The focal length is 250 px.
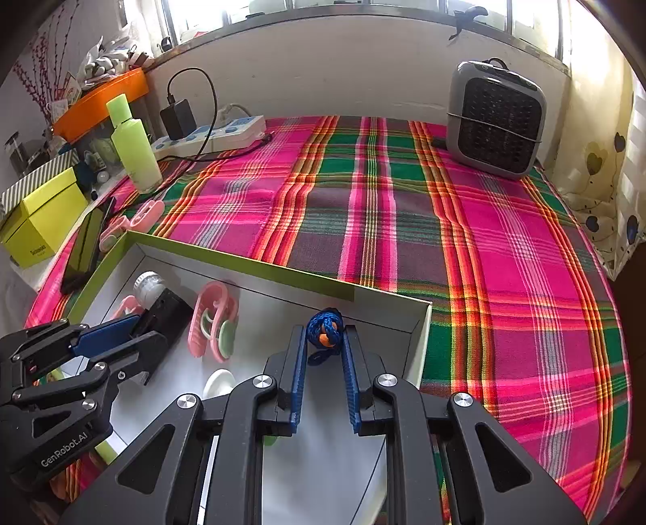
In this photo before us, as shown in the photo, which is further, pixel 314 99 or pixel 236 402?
pixel 314 99

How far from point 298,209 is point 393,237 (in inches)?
3.30

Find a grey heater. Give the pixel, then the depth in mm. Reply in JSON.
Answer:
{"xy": [496, 125], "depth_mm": 183}

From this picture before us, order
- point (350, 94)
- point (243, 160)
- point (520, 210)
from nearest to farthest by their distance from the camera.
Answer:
point (520, 210) → point (243, 160) → point (350, 94)

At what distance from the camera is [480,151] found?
215 millimetres

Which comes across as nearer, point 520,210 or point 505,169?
point 520,210

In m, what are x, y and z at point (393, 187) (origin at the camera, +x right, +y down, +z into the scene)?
(0.068, -0.079, 0.219)

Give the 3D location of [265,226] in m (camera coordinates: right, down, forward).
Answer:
(-0.046, -0.037, 0.200)

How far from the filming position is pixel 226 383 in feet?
0.36

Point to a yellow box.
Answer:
[40, 218]

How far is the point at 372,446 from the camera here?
0.323 feet

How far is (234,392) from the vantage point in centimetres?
7.2

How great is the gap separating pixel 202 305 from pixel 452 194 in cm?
23.3

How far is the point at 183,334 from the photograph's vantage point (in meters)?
0.15

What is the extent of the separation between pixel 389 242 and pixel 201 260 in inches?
5.25

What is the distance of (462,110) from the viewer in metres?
0.19

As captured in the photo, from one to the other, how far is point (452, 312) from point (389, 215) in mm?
94

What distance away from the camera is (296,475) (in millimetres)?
92

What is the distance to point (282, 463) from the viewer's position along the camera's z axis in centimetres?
9.7
